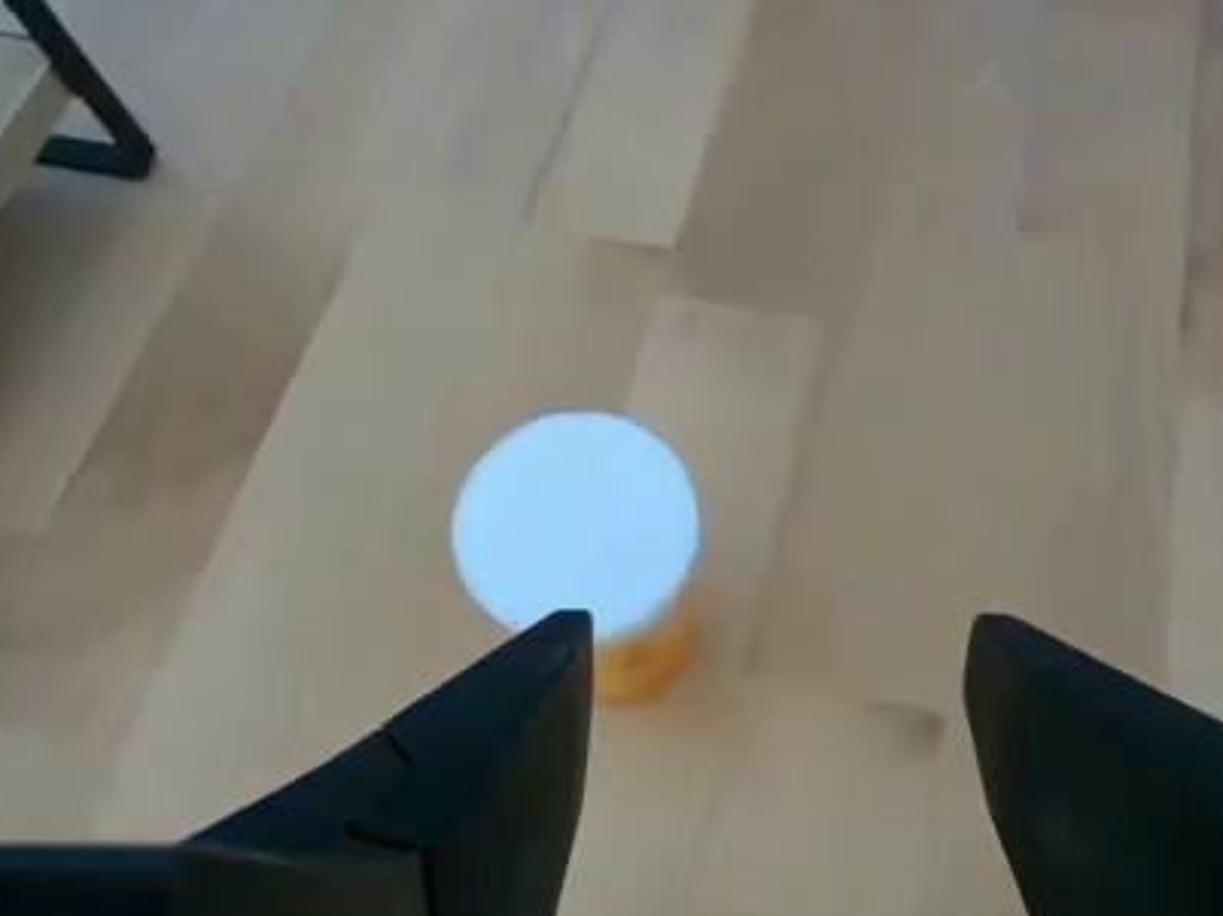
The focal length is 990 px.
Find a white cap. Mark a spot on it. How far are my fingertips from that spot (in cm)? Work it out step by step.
Where the fingertips would meet: at (785, 669), depth ≈ 11.0 cm
White cap: at (579, 500), depth ≈ 18.0 cm
Ahead = object depth - fingertip depth = 18.0 - 11.0 = 7.0 cm
Right of the fingertips ≈ -3.1 cm
Down from the fingertips ≈ -1.8 cm
Straight-line distance = √(ahead² + right² + down²) = √(7.0² + (-3.1)² + (-1.8)²) = 7.9 cm
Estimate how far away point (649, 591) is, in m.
0.173
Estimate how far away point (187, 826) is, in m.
0.226
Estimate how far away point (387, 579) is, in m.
0.248
